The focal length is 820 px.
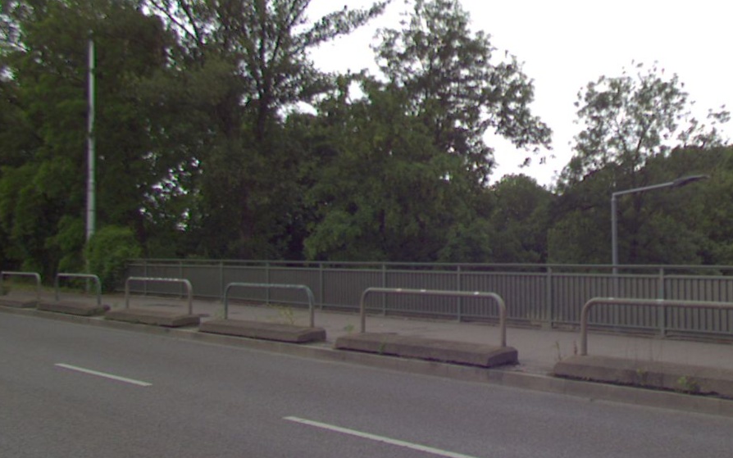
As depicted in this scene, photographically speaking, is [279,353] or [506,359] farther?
[279,353]

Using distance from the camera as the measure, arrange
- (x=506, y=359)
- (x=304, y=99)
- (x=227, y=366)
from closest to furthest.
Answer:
(x=506, y=359) < (x=227, y=366) < (x=304, y=99)

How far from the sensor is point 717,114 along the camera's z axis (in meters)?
36.9

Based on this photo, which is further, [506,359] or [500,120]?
[500,120]

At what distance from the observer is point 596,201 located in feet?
115

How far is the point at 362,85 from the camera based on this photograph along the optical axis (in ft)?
102

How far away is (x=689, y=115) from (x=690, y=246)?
623 centimetres

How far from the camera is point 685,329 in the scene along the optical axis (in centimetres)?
1308

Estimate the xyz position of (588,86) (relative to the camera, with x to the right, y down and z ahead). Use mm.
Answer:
(10550, -6613, 37841)

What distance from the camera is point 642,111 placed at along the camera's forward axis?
36090 millimetres

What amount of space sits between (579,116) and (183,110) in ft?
58.9

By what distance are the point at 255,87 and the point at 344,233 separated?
1107 cm

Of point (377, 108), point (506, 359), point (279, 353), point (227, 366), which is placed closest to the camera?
point (506, 359)

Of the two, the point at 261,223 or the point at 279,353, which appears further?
the point at 261,223

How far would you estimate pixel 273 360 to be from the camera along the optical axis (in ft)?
45.5

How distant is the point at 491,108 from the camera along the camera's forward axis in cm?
3495

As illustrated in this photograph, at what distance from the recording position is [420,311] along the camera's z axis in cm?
1837

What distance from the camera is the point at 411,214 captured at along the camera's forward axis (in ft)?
96.2

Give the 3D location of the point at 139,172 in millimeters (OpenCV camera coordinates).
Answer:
(-8564, -2144, 33851)

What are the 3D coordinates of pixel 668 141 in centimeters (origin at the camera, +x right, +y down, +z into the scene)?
(1396, -396, 3616)

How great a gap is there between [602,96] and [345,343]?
25832 millimetres

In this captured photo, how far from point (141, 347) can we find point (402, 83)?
22829 millimetres

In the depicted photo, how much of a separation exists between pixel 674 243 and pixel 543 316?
2243 cm
